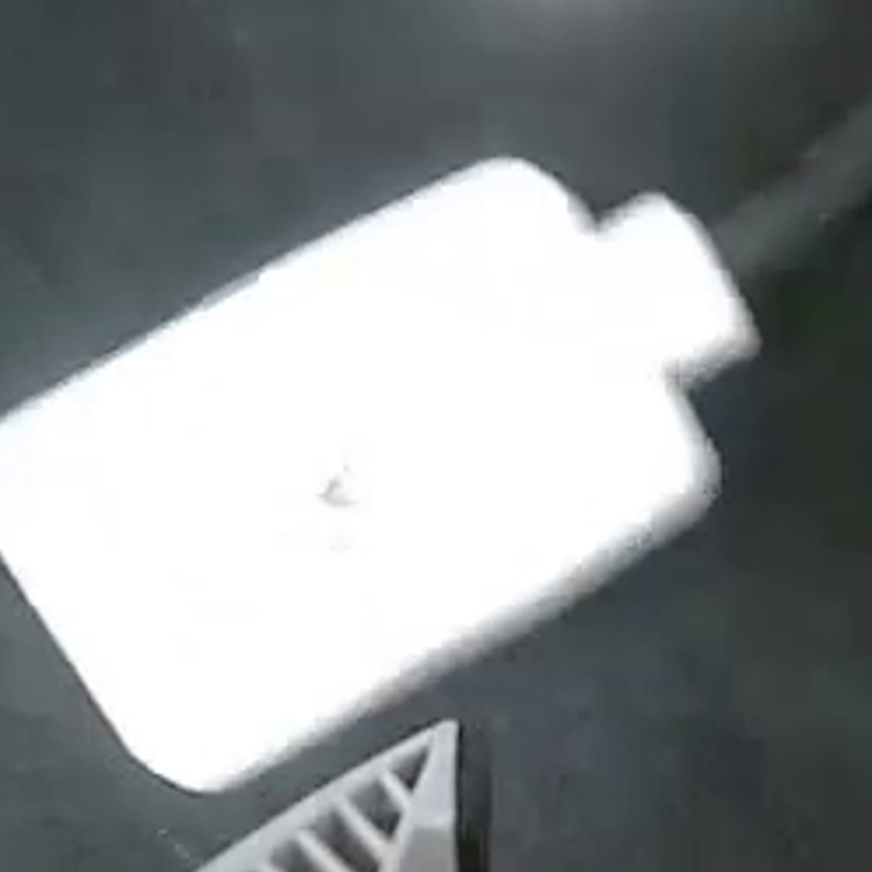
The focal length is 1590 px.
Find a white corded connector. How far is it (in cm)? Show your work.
Position in the image: (390, 446)
Endpoints: (58, 636), (716, 263)
Span in pixels = √((716 − 58)² + (636 − 263)²) = 756 px
Real span ≈ 5.6 cm
Distance from the camera = focal length × real span ÷ span in pixels = 1590 × 5.6 ÷ 756 = 11.8 cm
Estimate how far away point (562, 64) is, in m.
0.127
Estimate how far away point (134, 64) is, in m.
0.129
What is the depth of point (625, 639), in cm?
13.9
